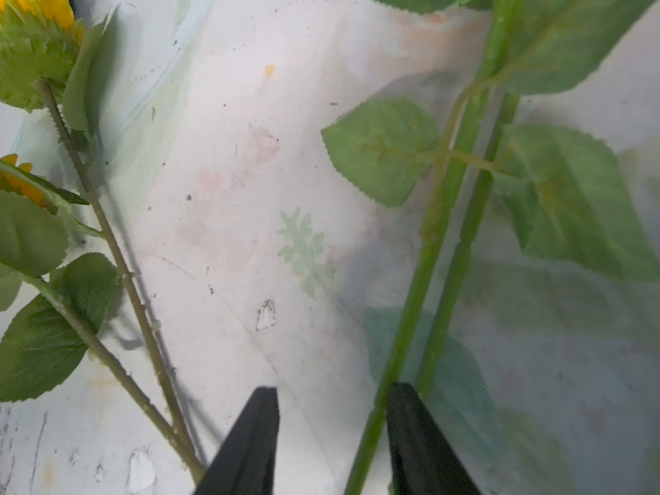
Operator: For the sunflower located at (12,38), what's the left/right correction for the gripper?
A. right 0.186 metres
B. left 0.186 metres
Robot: B
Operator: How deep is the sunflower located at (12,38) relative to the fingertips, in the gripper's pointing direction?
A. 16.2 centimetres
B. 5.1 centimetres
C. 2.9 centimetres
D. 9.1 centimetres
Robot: A
